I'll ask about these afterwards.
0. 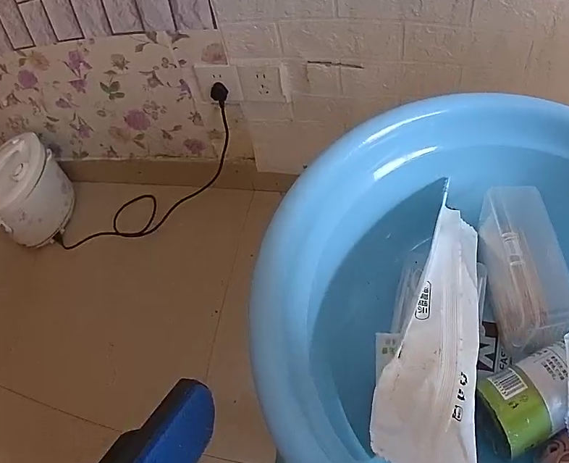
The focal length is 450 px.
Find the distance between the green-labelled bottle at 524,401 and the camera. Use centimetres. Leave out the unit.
17.7

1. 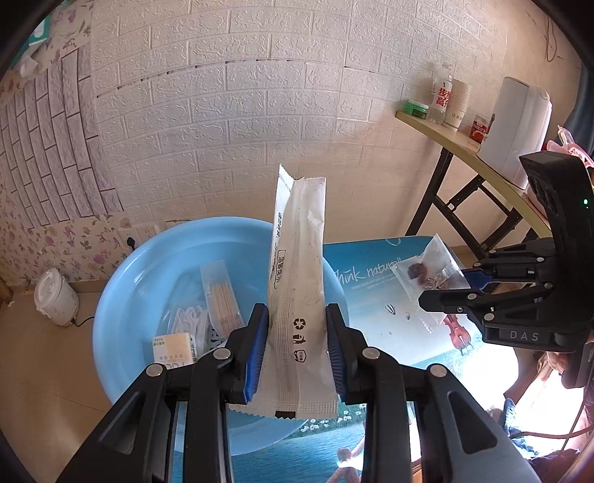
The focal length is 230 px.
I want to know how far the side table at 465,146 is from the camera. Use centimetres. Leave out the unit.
38.8

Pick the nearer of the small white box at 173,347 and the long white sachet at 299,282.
long white sachet

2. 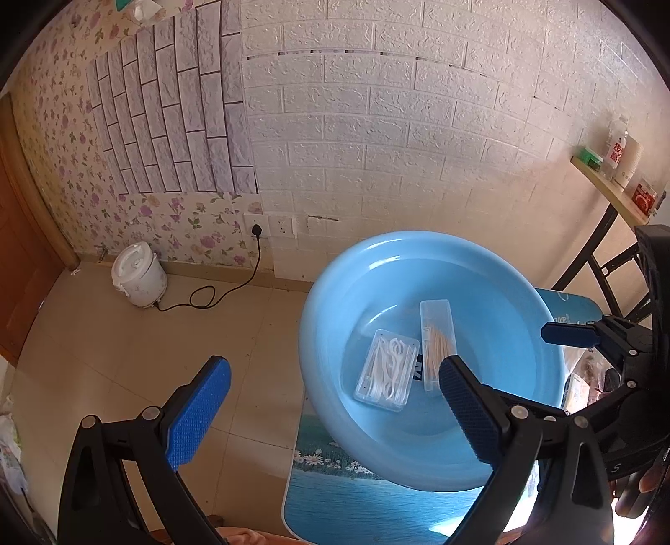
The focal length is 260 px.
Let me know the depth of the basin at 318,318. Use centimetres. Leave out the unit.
20.1

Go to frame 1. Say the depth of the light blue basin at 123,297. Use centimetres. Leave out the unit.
19.4

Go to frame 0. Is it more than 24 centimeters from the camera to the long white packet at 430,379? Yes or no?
No.

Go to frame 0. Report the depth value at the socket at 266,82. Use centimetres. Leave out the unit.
76.3

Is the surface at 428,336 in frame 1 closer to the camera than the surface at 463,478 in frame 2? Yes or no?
No.

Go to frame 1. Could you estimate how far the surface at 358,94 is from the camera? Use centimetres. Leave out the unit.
50.3

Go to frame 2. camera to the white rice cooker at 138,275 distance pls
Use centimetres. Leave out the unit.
80.1

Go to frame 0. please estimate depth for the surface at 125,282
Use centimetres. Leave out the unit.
99.6

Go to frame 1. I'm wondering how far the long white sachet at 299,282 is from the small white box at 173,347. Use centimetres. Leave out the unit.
16.4

